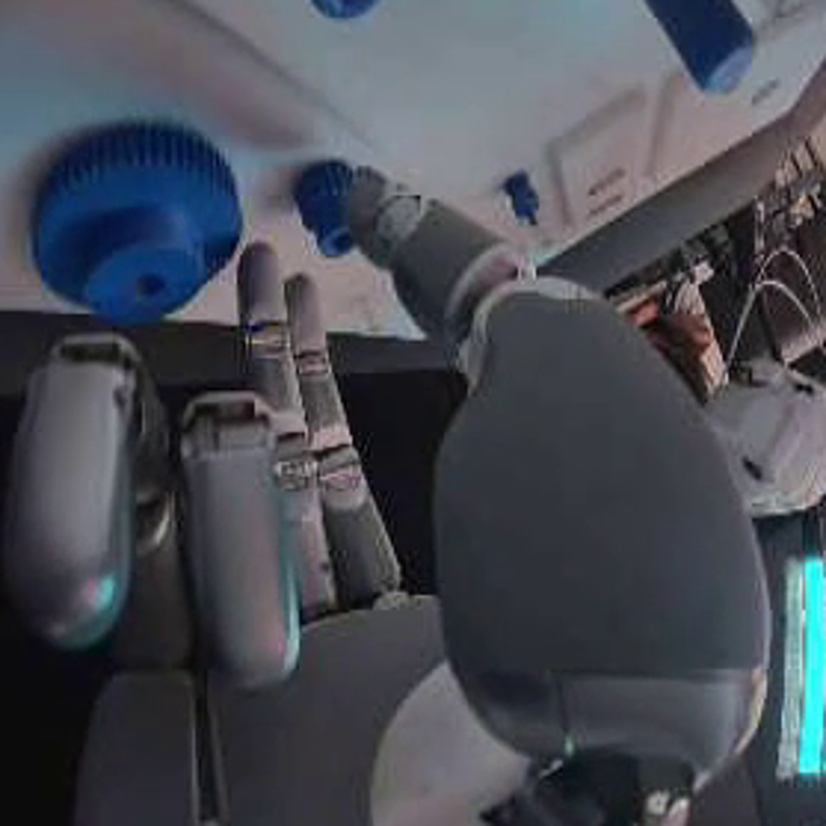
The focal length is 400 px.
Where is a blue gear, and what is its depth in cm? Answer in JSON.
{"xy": [137, 214], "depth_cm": 8.0}
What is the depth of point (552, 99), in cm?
13.1
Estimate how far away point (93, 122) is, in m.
0.067
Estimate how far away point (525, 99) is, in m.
0.126
